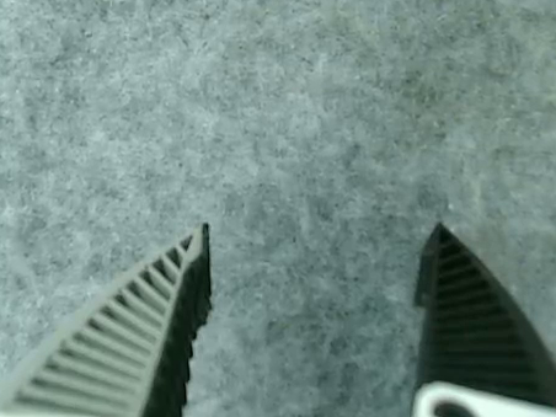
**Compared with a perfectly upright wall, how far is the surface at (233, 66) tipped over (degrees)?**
90

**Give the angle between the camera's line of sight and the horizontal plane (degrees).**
83

